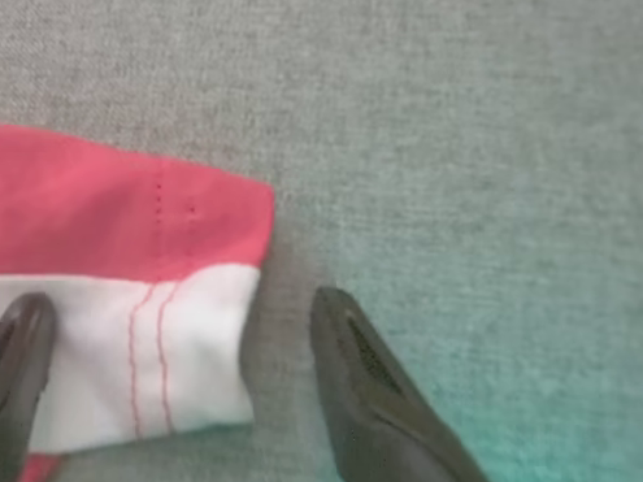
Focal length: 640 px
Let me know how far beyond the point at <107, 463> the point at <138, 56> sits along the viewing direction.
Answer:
3.1 centimetres
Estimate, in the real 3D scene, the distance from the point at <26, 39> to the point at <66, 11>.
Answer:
1.1 centimetres
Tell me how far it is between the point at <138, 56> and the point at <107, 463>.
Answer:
7.8 centimetres
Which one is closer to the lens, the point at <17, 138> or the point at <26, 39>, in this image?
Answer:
the point at <17, 138>
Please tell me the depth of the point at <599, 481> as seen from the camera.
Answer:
9.8 centimetres
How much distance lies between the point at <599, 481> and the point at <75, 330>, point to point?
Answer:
7.8 centimetres
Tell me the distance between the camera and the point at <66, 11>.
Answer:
13.1 centimetres
